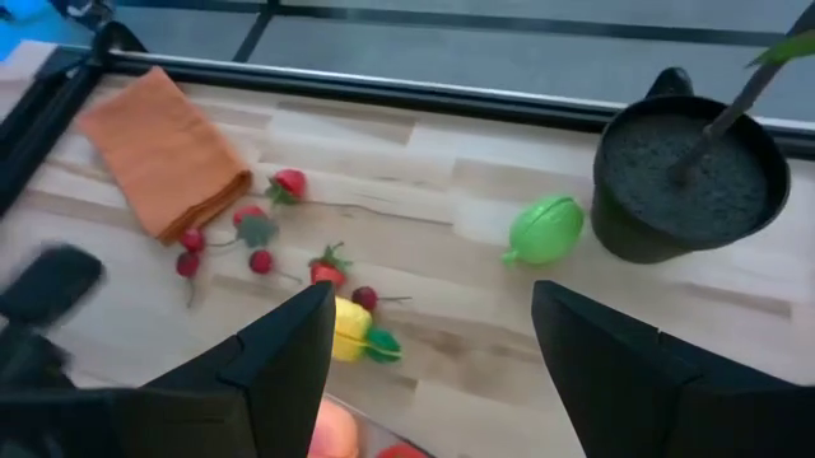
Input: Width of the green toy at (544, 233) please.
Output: ~56 millimeters
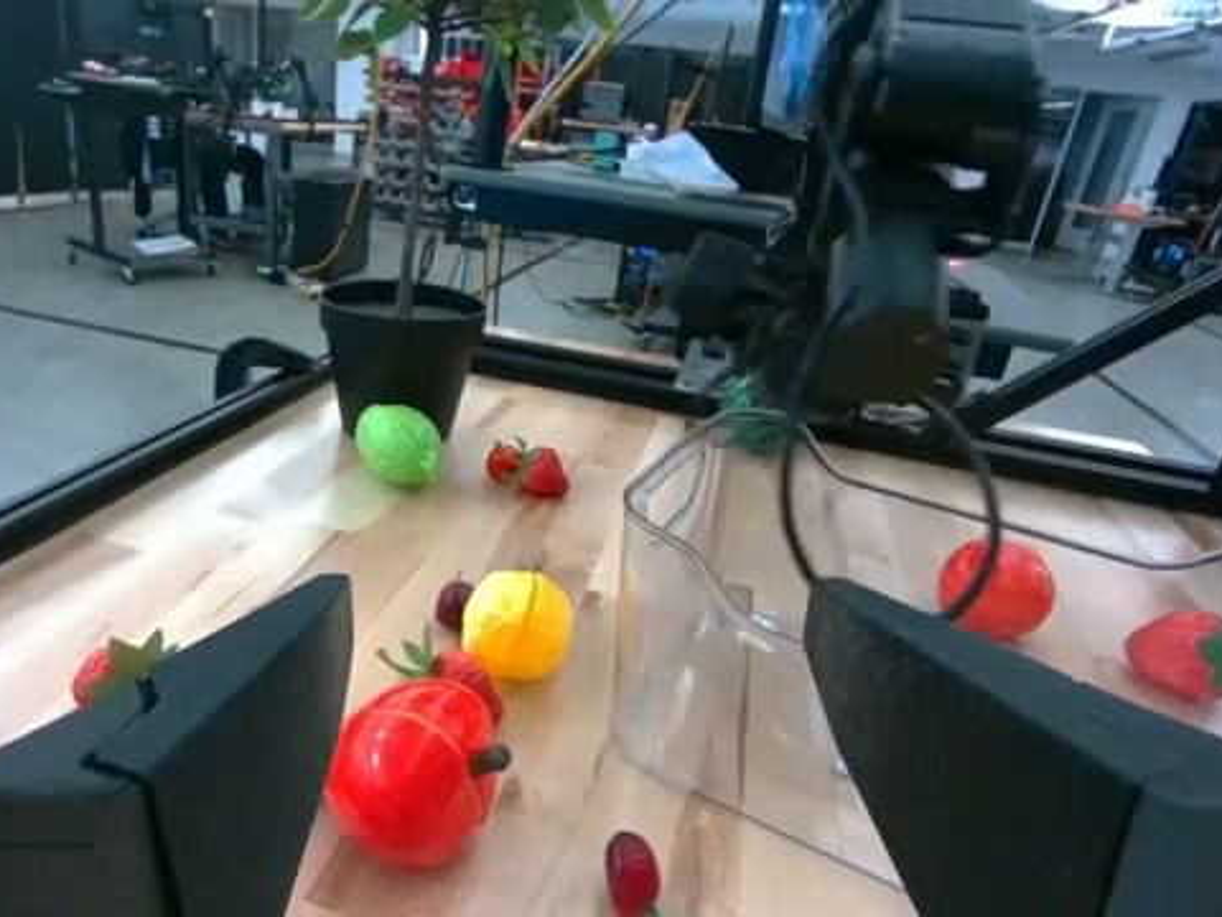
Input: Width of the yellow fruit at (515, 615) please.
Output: ~47 millimeters
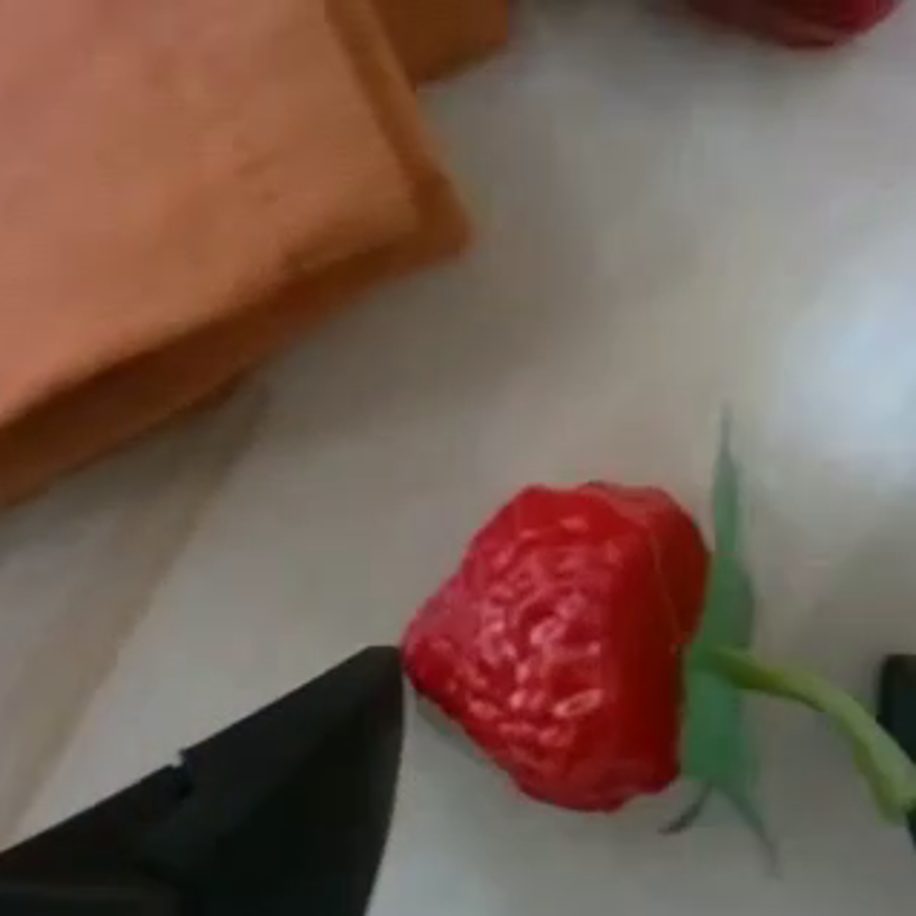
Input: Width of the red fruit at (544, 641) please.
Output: ~29 millimeters
